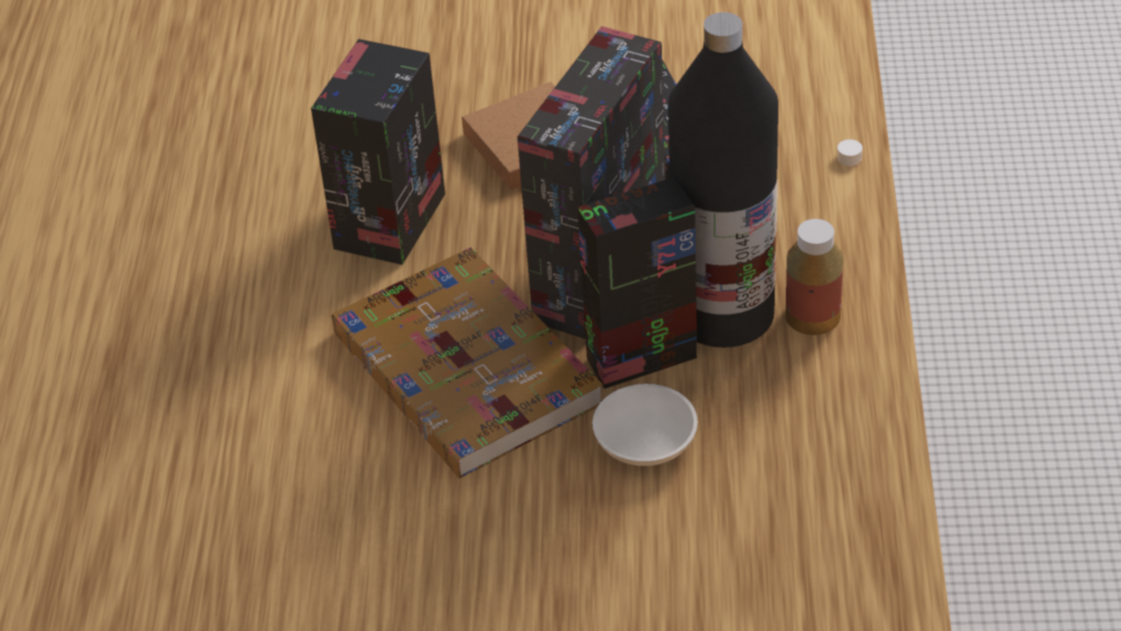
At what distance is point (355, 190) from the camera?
80.42 inches

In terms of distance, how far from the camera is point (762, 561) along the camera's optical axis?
1.828 m

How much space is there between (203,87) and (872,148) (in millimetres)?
650

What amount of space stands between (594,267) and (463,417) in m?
0.167

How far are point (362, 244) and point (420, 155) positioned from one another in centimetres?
9.6

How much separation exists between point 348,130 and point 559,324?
0.244m

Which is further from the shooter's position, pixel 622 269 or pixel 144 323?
pixel 144 323

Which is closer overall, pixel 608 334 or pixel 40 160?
pixel 608 334

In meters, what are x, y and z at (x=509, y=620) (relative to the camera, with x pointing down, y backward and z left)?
(0.233, -1.800, 0.039)

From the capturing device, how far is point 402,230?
2068mm

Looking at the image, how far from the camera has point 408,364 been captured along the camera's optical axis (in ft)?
6.457

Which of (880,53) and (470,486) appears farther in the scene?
(880,53)

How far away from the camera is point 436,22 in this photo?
7.670 ft

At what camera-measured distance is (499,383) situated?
1.947 metres

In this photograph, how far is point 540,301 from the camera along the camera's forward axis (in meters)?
2.003

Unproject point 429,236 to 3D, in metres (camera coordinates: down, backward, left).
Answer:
(-0.071, -2.114, 0.118)

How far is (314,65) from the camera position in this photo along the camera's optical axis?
2.299m
